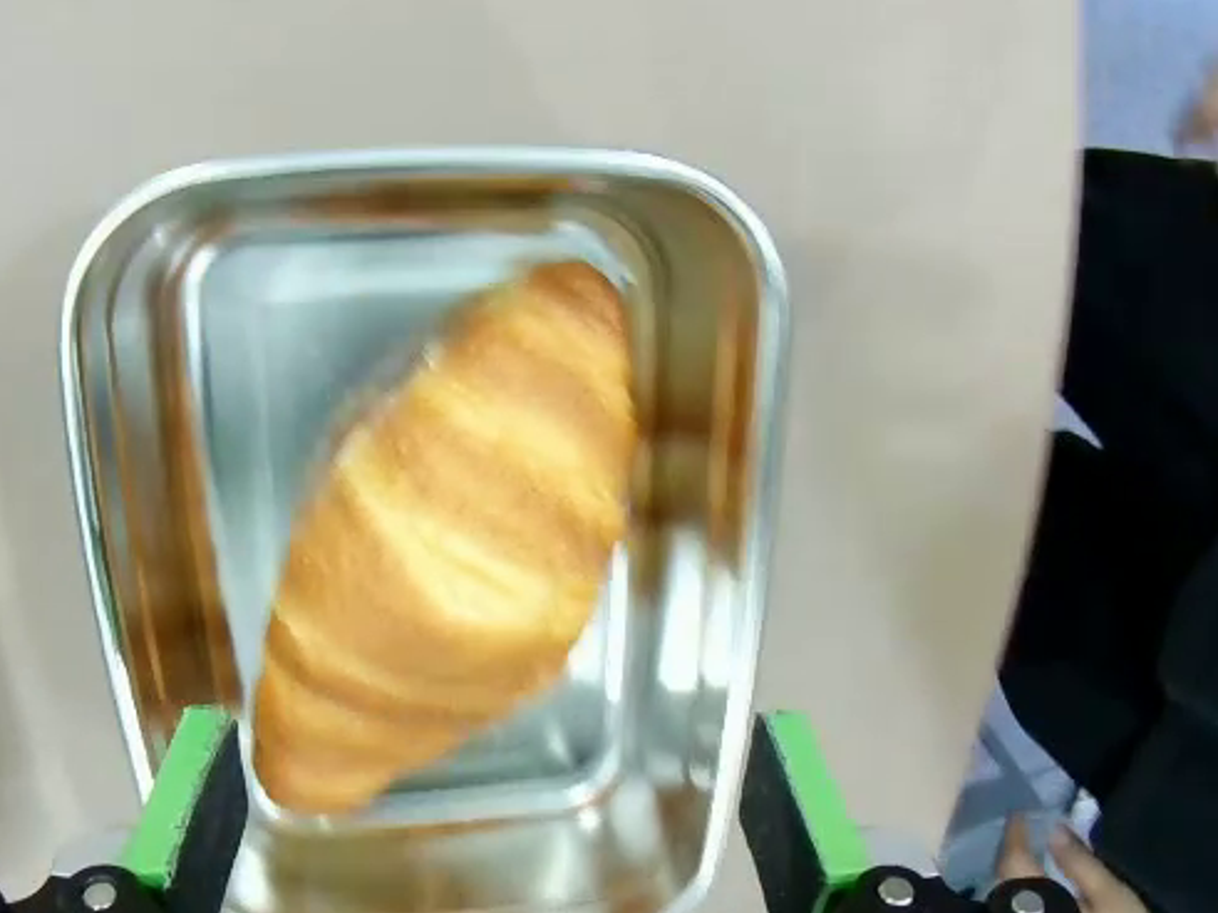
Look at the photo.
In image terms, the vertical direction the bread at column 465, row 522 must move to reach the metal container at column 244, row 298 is up.
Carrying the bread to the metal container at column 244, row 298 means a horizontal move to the left in the frame.
